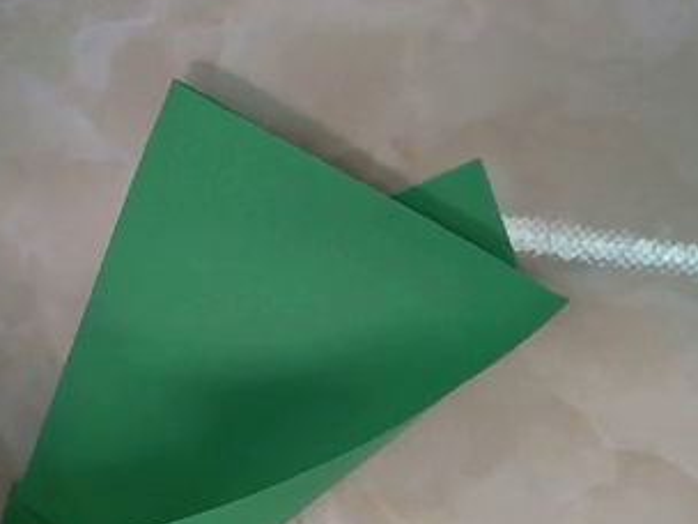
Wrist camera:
Q1. The point at (428, 338) vs the point at (161, 152), which is nearer the lens?
A1. the point at (428, 338)

Q2. Guess how far the point at (205, 253) is from the lens. (Unit: inches)
A2. 6.9 inches

Q3. Check which of the point at (58, 417) and the point at (441, 226) is farther from the camera.
A3. the point at (58, 417)

Q4. Between the point at (441, 226) and the point at (526, 288), what's the distance? (Unit: inches)
A4. 0.7 inches

